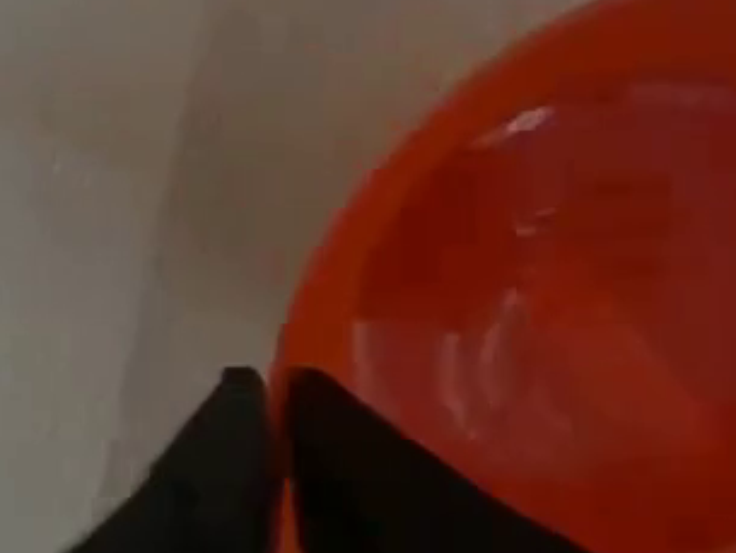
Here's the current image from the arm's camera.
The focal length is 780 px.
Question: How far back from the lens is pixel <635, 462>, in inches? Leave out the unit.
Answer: 5.1

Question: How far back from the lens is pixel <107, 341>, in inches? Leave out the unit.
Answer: 5.3

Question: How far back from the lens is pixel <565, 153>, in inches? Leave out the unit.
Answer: 4.7

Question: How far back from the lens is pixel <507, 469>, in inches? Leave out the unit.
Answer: 5.0

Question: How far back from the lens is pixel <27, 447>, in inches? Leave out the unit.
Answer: 5.5

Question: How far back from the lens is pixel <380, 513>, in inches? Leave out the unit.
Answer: 2.7

